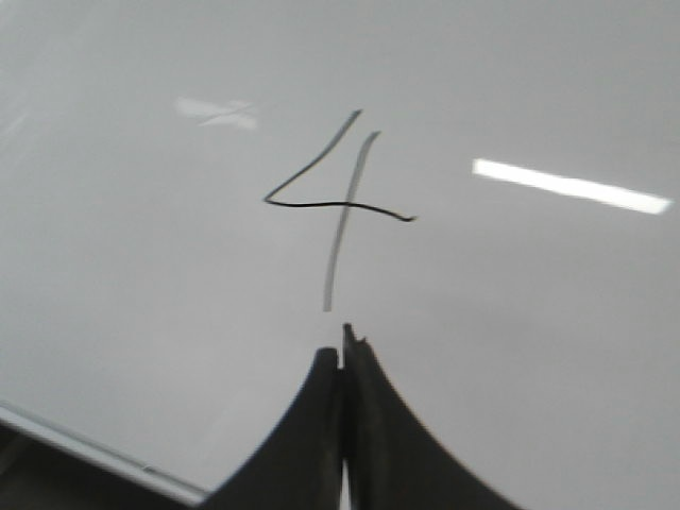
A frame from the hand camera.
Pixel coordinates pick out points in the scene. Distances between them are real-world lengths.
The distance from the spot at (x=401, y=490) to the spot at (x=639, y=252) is 33.6cm.
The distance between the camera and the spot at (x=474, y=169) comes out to 37.0cm.
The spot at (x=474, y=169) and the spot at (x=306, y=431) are 31.8cm apart.
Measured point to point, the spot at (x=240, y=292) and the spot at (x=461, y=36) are 25.8cm apart.
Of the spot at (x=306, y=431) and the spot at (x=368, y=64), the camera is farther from the spot at (x=368, y=64).
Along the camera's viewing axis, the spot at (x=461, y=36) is 36.6cm out.
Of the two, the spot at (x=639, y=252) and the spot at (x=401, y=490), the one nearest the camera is the spot at (x=401, y=490).
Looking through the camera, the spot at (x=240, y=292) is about 43.4cm away.
